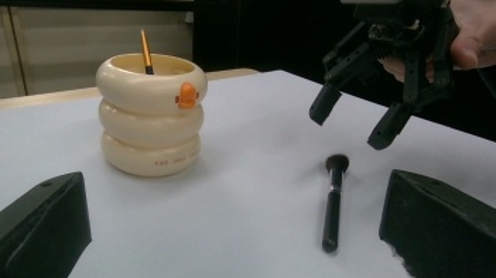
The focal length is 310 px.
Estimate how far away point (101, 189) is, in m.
0.276
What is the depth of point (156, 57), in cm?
31.9
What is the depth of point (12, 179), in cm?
27.4
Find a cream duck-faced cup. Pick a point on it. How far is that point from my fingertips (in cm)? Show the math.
Where the fingertips would meet: at (229, 182), depth ≈ 11.4 cm
Cream duck-faced cup: at (150, 105), depth ≈ 25.5 cm
Ahead = object depth - fingertip depth = 25.5 - 11.4 = 14.1 cm
Right of the fingertips ≈ -5.4 cm
Down from the fingertips ≈ -5.5 cm
Straight-line distance = √(ahead² + right² + down²) = √(14.1² + (-5.4)² + (-5.5)²) = 16.1 cm
